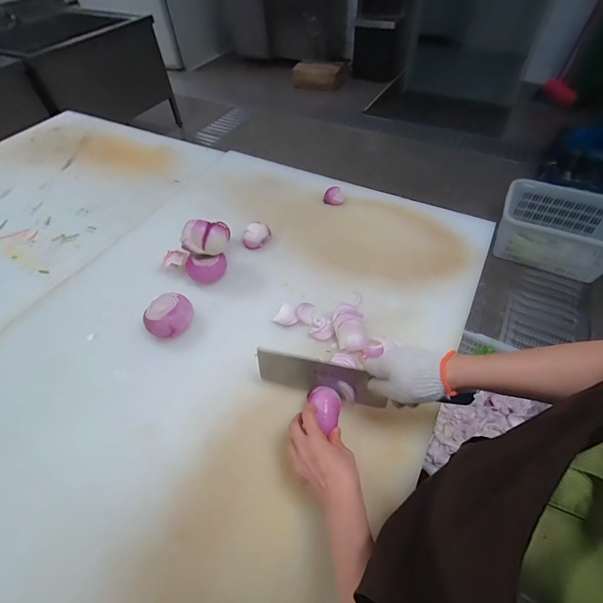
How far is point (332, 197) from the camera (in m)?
0.847
